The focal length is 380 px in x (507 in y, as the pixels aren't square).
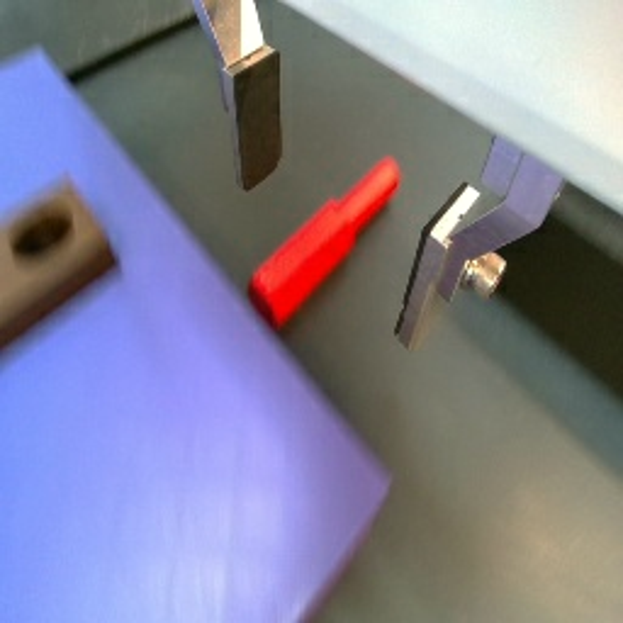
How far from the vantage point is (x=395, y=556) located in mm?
139

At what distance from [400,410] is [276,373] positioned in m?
0.076

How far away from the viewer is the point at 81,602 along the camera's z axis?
0.085m

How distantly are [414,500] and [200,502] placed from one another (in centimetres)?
8.9

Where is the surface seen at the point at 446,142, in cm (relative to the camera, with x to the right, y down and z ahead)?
(9.5, -8.6, 25.3)

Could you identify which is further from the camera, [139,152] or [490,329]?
[139,152]

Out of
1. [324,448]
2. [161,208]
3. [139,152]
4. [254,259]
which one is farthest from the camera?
[139,152]

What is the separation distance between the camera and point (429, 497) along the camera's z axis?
5.87 inches

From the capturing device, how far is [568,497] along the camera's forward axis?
5.88 inches

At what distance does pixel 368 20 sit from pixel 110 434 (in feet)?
0.325

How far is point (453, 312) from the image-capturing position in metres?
0.190

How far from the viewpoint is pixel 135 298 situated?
0.124 metres

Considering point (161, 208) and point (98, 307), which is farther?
point (161, 208)

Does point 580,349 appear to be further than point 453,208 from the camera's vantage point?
Yes

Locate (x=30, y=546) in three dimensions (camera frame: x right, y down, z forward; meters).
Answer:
(-0.065, 0.042, 0.090)

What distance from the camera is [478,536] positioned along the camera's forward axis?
14.3cm

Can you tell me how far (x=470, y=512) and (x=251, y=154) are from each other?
5.47 inches

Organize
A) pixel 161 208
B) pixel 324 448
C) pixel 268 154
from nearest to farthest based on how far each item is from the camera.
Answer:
pixel 324 448 < pixel 161 208 < pixel 268 154

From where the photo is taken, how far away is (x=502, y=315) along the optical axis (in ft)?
0.621

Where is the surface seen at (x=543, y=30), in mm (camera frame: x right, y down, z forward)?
(37, -33, 58)

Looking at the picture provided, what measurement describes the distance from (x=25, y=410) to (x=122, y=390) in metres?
0.027

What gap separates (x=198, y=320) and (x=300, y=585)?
0.065m

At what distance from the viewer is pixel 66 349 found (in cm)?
11.5
